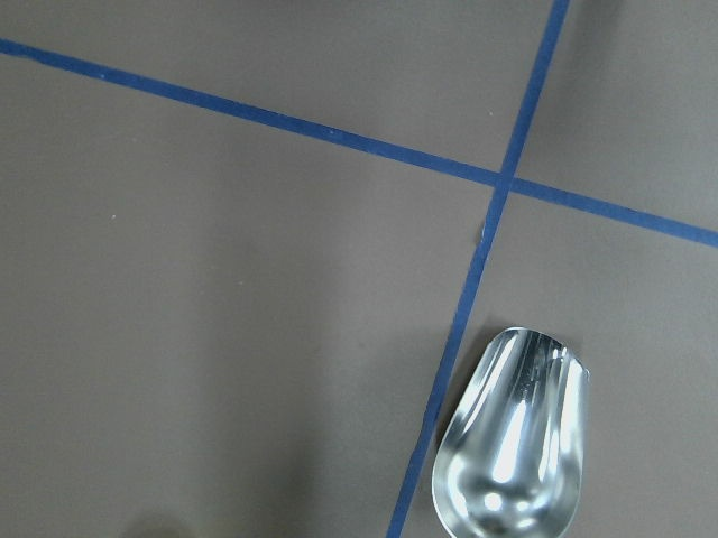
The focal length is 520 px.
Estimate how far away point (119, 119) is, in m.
0.364
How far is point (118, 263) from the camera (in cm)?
37.6
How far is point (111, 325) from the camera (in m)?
0.381
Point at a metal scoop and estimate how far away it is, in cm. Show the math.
Location: (509, 458)
Edge pixels: (446, 429), (582, 439)
Apparent size = √((582 - 446)² + (439 - 429)²) = 136 px
True size ≈ 9.4 cm
Distance = focal length · true size / apparent size = 520 · 9.4 / 136 = 35.9 cm
